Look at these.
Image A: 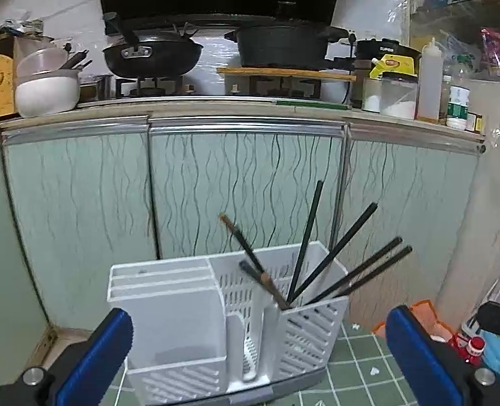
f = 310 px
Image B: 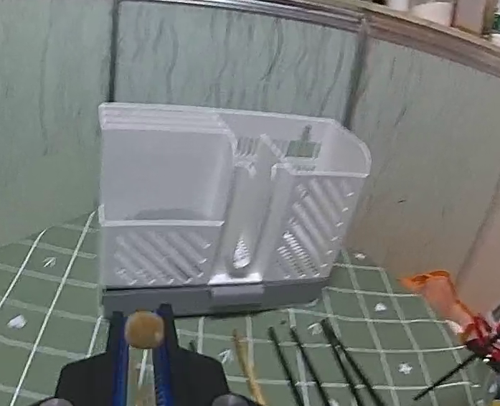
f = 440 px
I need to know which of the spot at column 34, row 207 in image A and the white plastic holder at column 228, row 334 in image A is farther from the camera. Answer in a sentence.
Between the spot at column 34, row 207 in image A and the white plastic holder at column 228, row 334 in image A, the more distant from the lens is the spot at column 34, row 207 in image A.

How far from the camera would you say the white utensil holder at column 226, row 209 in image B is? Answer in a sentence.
The camera is separated from the white utensil holder at column 226, row 209 in image B by 37.5 centimetres.

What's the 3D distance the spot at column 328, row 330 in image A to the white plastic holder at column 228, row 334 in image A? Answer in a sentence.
A string stretched from the spot at column 328, row 330 in image A to the white plastic holder at column 228, row 334 in image A would measure 11.6 centimetres.

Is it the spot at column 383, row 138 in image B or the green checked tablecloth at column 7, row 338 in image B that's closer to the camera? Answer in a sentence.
The spot at column 383, row 138 in image B and the green checked tablecloth at column 7, row 338 in image B differ in depth, and the closer of them is the green checked tablecloth at column 7, row 338 in image B.

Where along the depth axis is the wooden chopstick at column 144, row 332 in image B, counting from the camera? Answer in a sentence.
Seen from the camera, the wooden chopstick at column 144, row 332 in image B lies at a depth of 11.9 centimetres.

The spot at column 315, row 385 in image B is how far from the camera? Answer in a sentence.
By my estimate, the spot at column 315, row 385 in image B is 37.9 centimetres from the camera.

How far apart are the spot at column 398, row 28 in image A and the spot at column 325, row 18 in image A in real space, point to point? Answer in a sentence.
distance from the spot at column 398, row 28 in image A to the spot at column 325, row 18 in image A is roughly 37.4 centimetres

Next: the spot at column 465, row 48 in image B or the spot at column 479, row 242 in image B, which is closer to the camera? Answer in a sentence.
Measured from the camera, the closer of the spot at column 465, row 48 in image B and the spot at column 479, row 242 in image B is the spot at column 465, row 48 in image B.

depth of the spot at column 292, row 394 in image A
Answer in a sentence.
The spot at column 292, row 394 in image A is at a depth of 34.5 centimetres.

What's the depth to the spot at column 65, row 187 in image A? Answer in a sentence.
From where the picture was taken, the spot at column 65, row 187 in image A is about 69.0 centimetres away.

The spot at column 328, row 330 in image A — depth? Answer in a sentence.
The range from the camera to the spot at column 328, row 330 in image A is 31.5 centimetres.

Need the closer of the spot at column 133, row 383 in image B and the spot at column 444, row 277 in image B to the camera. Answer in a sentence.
In the depth comparison of the spot at column 133, row 383 in image B and the spot at column 444, row 277 in image B, the closer one is the spot at column 133, row 383 in image B.

